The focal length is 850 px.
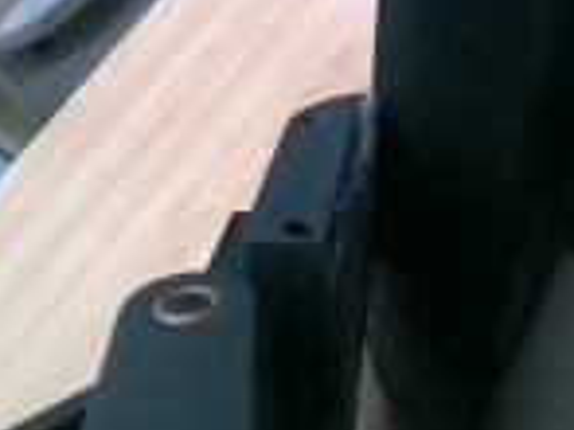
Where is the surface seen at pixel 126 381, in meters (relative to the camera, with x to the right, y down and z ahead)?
(-0.011, 0.012, 0.064)

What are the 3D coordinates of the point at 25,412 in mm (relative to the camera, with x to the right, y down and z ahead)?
(-118, 89, 426)

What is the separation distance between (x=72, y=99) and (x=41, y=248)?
10.8 centimetres

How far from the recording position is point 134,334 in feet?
0.227

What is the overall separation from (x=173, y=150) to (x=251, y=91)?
2.05 inches

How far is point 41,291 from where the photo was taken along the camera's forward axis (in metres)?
0.466

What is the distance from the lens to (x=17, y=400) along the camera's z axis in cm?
43.4

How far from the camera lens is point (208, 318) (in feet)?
0.233

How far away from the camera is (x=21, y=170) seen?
54.4 cm

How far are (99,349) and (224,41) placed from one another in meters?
0.176

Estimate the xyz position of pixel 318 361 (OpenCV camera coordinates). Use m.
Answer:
(0.003, 0.013, 0.077)

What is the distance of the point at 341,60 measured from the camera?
402 millimetres

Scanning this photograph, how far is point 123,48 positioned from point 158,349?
496 mm

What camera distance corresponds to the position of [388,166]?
0.094 meters

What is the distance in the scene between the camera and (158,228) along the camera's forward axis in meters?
0.429

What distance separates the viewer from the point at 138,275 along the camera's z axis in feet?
1.381

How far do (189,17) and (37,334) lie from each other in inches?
7.72
